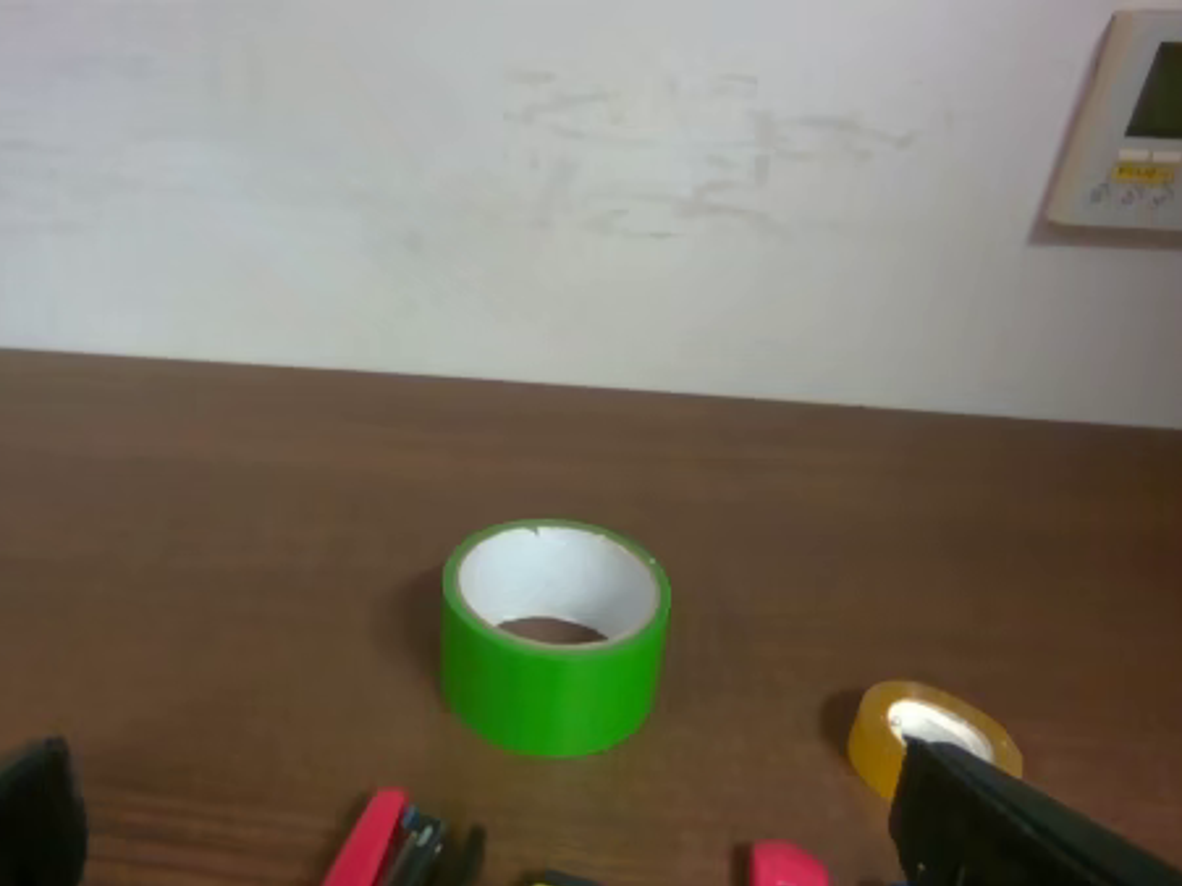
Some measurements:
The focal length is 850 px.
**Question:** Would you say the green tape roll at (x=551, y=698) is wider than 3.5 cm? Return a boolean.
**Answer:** true

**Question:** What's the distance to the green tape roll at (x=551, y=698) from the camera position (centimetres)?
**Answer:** 30.3 cm

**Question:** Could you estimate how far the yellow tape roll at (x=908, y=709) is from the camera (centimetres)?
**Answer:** 32.5 cm

